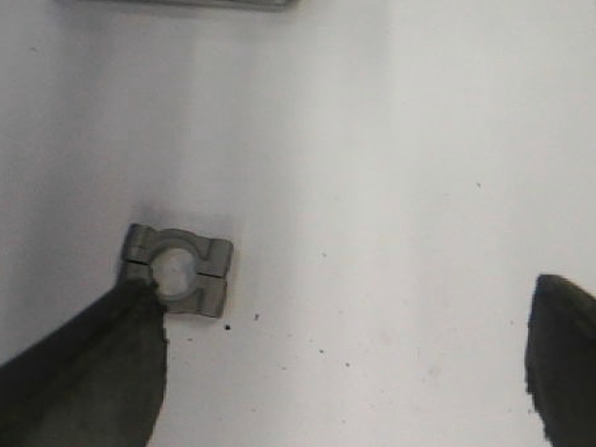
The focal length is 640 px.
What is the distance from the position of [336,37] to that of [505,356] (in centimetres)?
19.9

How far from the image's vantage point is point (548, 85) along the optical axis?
35.7 cm

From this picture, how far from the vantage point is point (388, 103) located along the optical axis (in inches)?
14.07

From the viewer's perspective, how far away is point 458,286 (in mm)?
330

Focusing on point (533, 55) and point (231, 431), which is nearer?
point (231, 431)

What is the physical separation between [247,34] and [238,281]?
0.144 m

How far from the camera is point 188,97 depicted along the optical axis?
1.183ft

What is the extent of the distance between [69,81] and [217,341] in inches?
6.61

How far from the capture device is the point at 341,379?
1.050 feet

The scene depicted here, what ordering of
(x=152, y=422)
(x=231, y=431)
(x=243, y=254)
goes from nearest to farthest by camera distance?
(x=152, y=422), (x=231, y=431), (x=243, y=254)

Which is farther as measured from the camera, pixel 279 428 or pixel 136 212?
pixel 136 212

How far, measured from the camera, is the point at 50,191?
0.348 m

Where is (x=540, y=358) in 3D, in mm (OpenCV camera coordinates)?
(41, 23, 108)

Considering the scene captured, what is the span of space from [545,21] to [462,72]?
63 mm

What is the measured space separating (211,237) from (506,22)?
21.3 centimetres

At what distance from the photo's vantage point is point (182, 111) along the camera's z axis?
0.358 m

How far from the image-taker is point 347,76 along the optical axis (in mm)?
362

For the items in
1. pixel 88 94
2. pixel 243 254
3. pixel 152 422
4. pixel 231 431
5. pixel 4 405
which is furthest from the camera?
pixel 88 94

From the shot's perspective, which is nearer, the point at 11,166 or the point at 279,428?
the point at 279,428

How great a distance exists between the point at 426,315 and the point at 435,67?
142 millimetres

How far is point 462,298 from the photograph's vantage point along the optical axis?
0.328 metres

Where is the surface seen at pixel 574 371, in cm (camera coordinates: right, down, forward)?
(4.1, 2.2, 9.5)

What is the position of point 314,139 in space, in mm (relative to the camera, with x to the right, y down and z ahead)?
(9, -47, 353)
